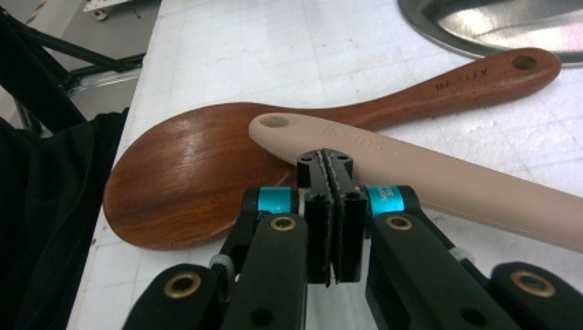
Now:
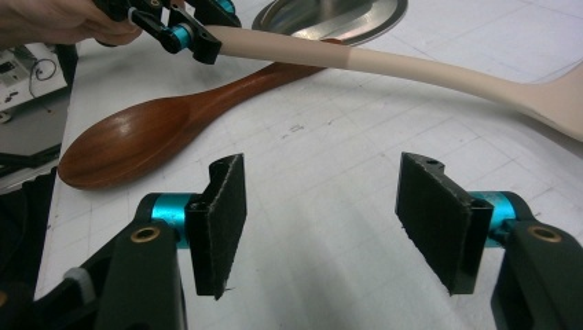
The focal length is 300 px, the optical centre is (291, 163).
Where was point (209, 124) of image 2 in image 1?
hidden
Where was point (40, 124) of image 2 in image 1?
[129, 29]
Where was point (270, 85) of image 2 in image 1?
[421, 113]
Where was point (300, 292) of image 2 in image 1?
out of view
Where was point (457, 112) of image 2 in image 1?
out of view
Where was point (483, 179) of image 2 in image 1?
out of view
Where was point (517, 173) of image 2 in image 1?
out of view
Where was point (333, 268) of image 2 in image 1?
out of view
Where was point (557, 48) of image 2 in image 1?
out of view
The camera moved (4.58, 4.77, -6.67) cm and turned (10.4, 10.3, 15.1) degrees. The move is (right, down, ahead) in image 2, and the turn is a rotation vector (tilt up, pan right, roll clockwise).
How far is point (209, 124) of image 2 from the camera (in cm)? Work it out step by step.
Same point in image 1: hidden, so can't triangulate
Depth ≈ 21.0 cm
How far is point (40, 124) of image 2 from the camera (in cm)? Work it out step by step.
Same point in image 1: (129, 29)
Lens distortion: small
Corrected for the turn = (129, 29) rotated by (-10.4, -10.3, -15.1) degrees = (37, 133)
Shift in y = 133 - 124 = 9 px, too small to triangulate
Depth ≈ 154.8 cm
